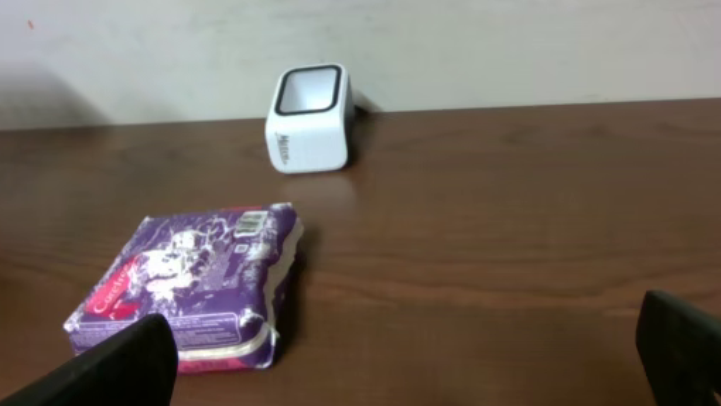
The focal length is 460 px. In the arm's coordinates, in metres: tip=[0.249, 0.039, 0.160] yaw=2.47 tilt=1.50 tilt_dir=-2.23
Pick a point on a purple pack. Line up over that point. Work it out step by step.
Purple pack: at (201, 268)
Where the gripper would land: below the picture
Offset right in the picture ~ -0.140 m
Offset up in the picture ~ 0.167 m
Picture right, in the arm's axes = (cos(yaw), sin(yaw)) = (cos(2.47), sin(2.47)) = (-0.783, 0.622)
Picture up, in the arm's axes = (-sin(yaw), cos(yaw)) = (-0.622, -0.783)
Move = offset right * picture right + offset up * picture up = -0.140 * (-0.783, 0.622) + 0.167 * (-0.622, -0.783) = (0.006, -0.218) m
Target = tip + move = (0.249, 0.039) + (0.006, -0.218) = (0.255, -0.179) m
Distance to move = sqrt(0.006**2 + (-0.218)**2) = 0.218 m
Already lined up (within 0.02 m)? 0.218 >= 0.02, so no
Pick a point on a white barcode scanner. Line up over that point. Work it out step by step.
White barcode scanner: at (310, 113)
Where the gripper would land: below the picture
Offset right in the picture ~ -0.103 m
Offset up in the picture ~ 0.400 m
Picture right, in the arm's axes = (cos(yaw), sin(yaw)) = (cos(2.47), sin(2.47)) = (-0.783, 0.622)
Picture up, in the arm's axes = (-sin(yaw), cos(yaw)) = (-0.622, -0.783)
Move = offset right * picture right + offset up * picture up = -0.103 * (-0.783, 0.622) + 0.400 * (-0.622, -0.783) = (-0.168, -0.377) m
Target = tip + move = (0.249, 0.039) + (-0.168, -0.377) = (0.081, -0.338) m
Distance to move = sqrt((-0.168)**2 + (-0.377)**2) = 0.413 m
Already lined up (within 0.02 m)? 0.413 >= 0.02, so no
